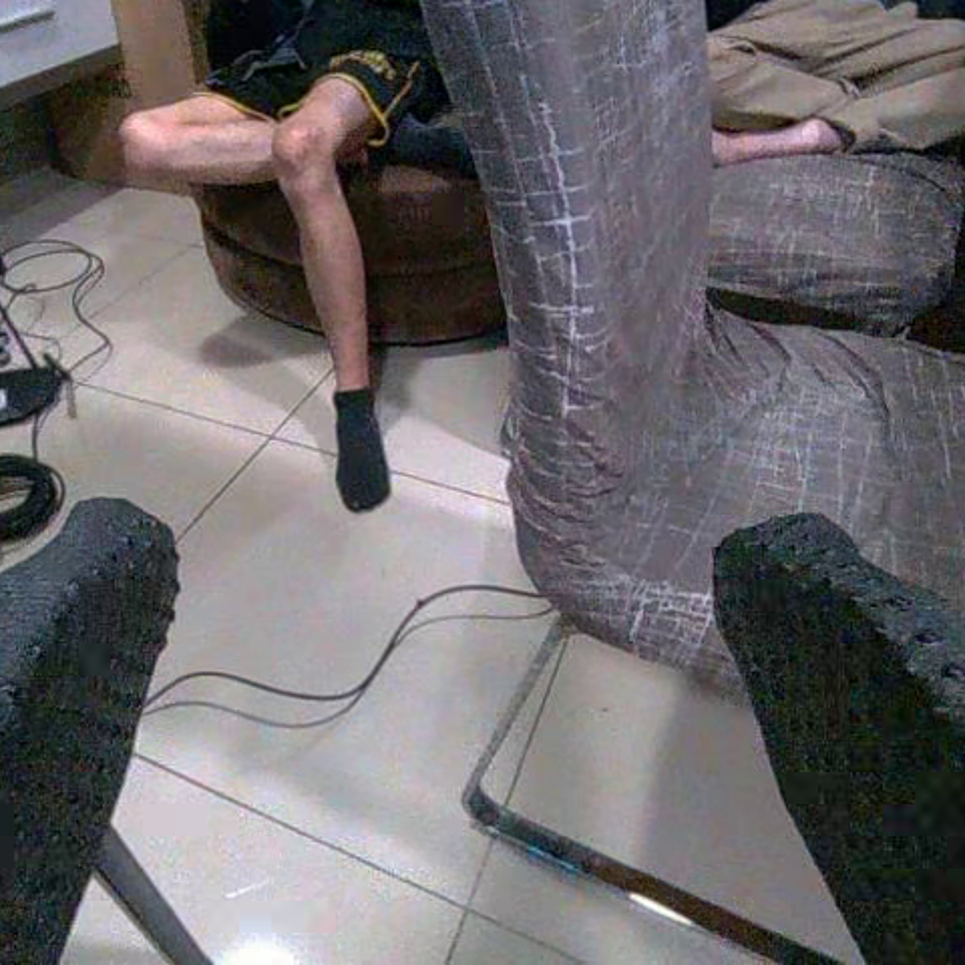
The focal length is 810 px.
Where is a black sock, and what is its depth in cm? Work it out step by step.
Position in the image: (356, 445)
Edges: (361, 389), (364, 511)
Apparent size = √((364 - 361)² + (511 - 389)²) = 122 px
True size ≈ 19.9 cm
Depth = focal length × true size / apparent size = 810 × 19.9 / 122 = 132.1 cm
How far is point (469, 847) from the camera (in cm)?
84.3
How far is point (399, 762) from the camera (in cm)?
91.4
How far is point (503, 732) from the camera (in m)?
0.797
